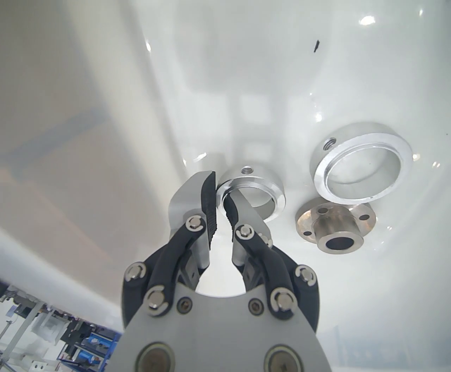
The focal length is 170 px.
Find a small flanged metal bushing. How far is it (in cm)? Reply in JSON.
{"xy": [337, 228], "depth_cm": 11.4}
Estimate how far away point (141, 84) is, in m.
0.096
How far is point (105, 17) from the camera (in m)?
0.077
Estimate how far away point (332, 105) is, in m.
0.085
